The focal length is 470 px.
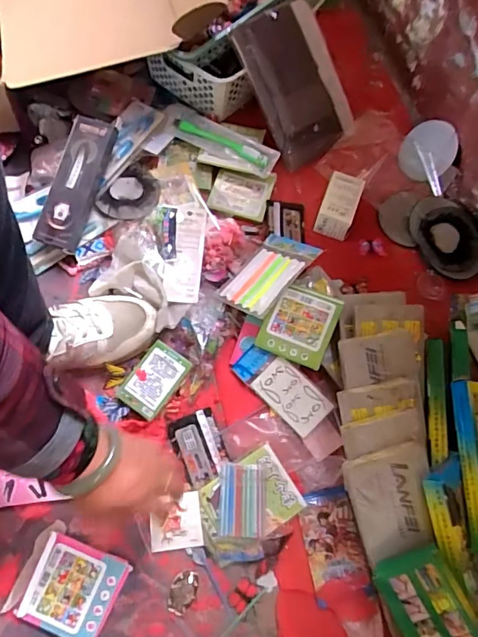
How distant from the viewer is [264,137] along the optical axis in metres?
0.753

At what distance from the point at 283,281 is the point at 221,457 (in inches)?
9.44

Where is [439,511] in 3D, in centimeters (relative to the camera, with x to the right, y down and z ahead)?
(21.3, 20.5, 49.9)

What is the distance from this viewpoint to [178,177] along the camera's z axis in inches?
27.90

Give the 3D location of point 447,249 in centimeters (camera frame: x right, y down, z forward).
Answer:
(30.6, -10.1, 69.0)

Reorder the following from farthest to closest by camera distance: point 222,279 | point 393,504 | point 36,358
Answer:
point 222,279 > point 393,504 > point 36,358

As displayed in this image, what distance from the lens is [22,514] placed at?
562mm

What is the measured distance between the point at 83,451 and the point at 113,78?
658 millimetres

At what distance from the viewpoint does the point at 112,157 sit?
70.1cm

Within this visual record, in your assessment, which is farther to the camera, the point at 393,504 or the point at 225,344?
the point at 225,344

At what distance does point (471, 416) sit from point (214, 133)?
1.791 feet

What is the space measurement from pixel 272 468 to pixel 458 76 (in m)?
0.607

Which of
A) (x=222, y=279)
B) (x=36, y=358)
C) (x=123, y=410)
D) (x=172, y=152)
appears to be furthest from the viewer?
(x=172, y=152)

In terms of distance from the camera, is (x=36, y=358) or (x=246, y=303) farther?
(x=246, y=303)

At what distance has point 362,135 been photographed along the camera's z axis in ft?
2.555

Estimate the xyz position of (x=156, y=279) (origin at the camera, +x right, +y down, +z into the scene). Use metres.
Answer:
(-0.109, -0.051, 0.618)

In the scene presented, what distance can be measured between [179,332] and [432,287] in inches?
14.80

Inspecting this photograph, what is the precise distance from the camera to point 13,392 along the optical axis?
324mm

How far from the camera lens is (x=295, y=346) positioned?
1.998ft

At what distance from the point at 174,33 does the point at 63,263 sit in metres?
0.349

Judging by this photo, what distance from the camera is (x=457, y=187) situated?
736 millimetres

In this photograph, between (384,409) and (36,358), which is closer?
(36,358)

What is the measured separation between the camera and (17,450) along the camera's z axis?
1.136 ft
